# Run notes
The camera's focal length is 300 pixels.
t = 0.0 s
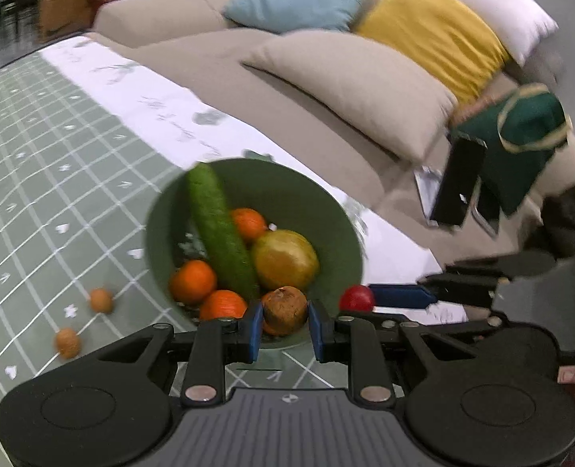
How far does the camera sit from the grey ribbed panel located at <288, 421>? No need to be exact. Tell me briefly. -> 2 in or so.
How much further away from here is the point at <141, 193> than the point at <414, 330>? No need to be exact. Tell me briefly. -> 10 in.
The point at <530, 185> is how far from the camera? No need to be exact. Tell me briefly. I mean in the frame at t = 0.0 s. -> Its depth is about 20 in.
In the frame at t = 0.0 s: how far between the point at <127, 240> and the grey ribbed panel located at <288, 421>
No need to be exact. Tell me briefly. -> Around 12 in, point to point.
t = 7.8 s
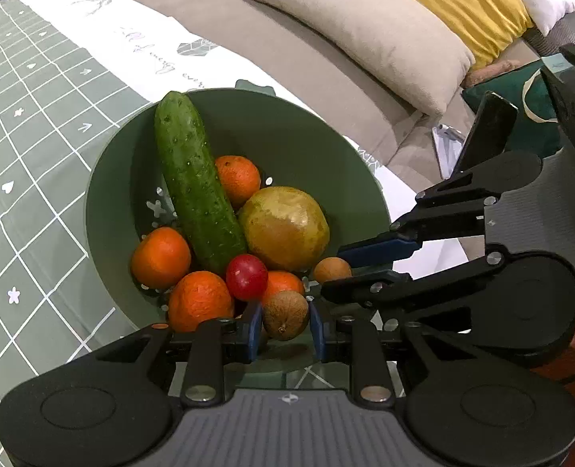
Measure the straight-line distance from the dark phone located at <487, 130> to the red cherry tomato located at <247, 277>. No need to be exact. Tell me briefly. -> approx 15 in
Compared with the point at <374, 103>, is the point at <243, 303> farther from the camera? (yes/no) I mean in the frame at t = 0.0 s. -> no
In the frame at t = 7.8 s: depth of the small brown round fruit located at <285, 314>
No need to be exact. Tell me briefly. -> Close to 6 in.
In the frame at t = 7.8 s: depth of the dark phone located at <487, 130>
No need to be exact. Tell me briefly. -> Maybe 13 in.
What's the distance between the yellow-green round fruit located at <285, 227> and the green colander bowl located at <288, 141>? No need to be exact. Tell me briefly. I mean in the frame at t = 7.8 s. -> approx 3 in
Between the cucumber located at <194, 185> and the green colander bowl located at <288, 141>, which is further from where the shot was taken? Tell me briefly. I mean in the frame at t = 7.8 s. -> The farther one is the green colander bowl.
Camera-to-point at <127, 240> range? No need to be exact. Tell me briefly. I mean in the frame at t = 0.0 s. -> It's about 12 in away.
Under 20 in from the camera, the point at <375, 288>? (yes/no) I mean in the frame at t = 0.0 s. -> yes
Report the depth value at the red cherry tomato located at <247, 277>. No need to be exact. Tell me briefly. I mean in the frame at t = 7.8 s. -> Roughly 7 in.
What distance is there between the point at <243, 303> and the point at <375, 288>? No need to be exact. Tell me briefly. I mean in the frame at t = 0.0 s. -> Close to 4 in.
